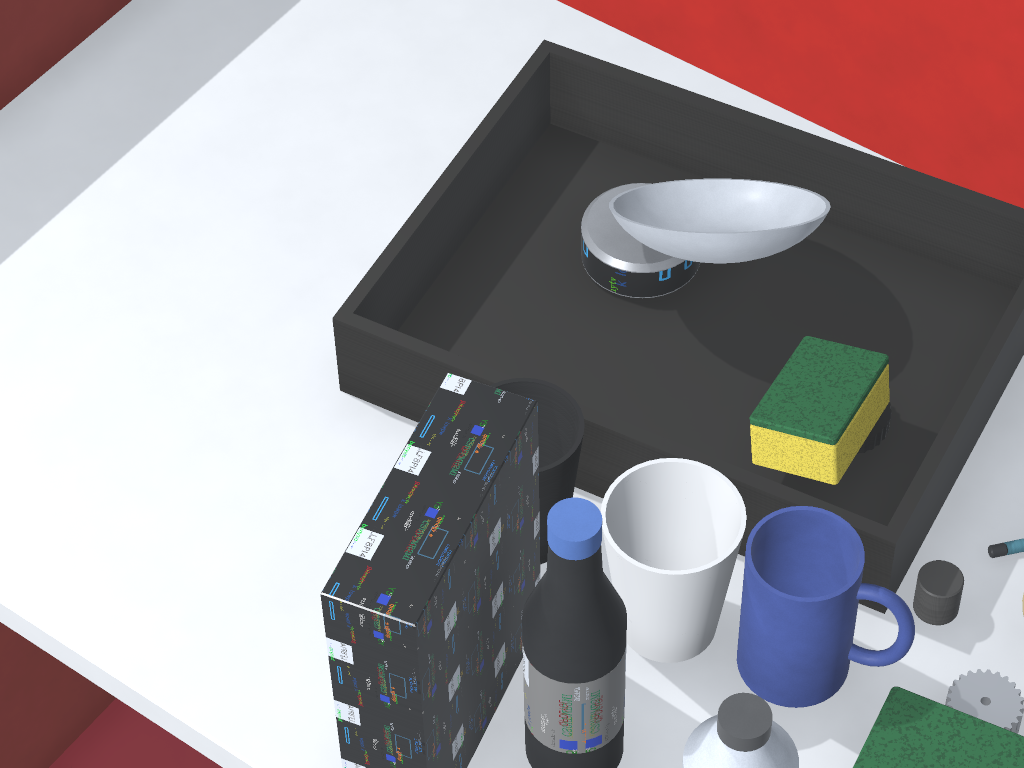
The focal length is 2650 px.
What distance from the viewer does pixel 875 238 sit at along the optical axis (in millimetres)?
1873

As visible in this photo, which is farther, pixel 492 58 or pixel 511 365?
pixel 492 58

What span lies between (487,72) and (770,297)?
1.003ft

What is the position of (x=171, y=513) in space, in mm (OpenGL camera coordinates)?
(-223, -85, -1736)

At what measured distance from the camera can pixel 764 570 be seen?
1.623 metres

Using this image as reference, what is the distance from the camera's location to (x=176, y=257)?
1.881m

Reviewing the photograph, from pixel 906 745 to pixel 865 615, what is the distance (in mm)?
124

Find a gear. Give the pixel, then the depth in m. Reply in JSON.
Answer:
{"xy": [988, 699], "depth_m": 1.612}

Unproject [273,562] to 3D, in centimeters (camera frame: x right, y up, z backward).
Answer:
(-15.4, -11.5, -170.9)

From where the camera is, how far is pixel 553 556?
145.1cm

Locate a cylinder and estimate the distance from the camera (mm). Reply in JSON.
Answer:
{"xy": [938, 592], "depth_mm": 1646}

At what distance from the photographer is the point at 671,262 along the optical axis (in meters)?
1.821

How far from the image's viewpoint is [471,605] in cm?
150.3

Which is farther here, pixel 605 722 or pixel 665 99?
pixel 665 99

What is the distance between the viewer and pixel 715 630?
5.440 ft

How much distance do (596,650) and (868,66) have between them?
753 millimetres

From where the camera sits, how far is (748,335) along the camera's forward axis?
5.976 ft

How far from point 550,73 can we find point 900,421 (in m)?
0.371

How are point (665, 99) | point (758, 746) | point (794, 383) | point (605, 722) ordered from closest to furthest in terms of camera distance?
point (758, 746) → point (605, 722) → point (794, 383) → point (665, 99)
